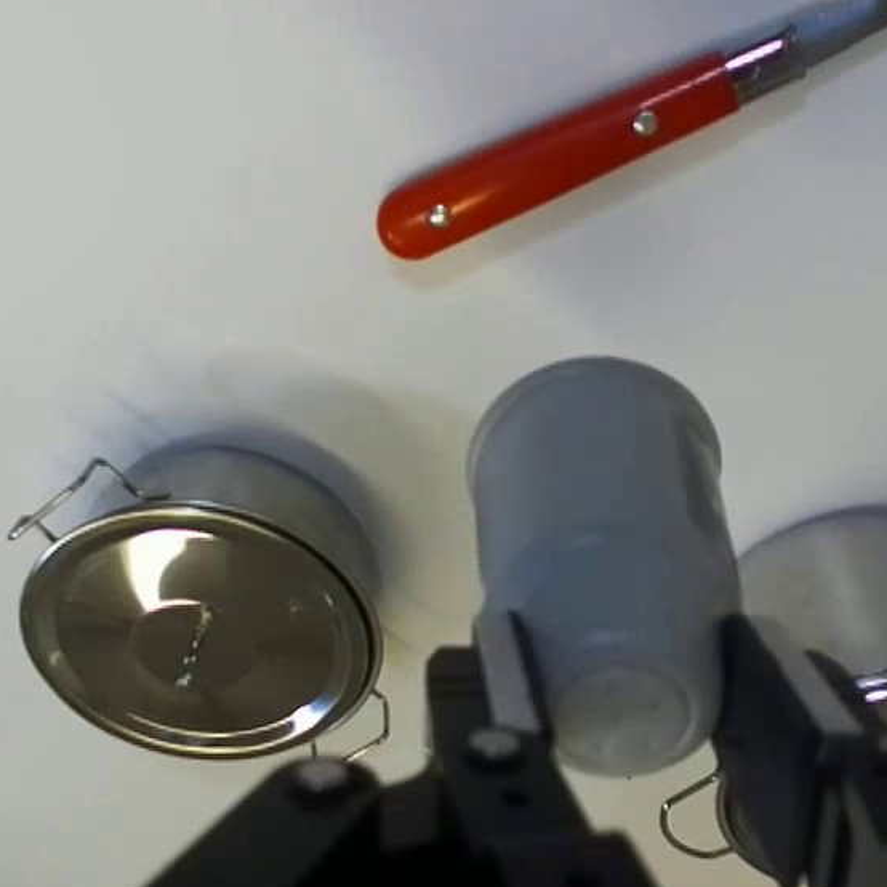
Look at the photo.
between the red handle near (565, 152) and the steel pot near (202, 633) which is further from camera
The steel pot, it's more distant.
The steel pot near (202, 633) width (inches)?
Somewhere near 3.8 in.
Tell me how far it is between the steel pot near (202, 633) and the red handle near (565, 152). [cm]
I get 16.0 cm.
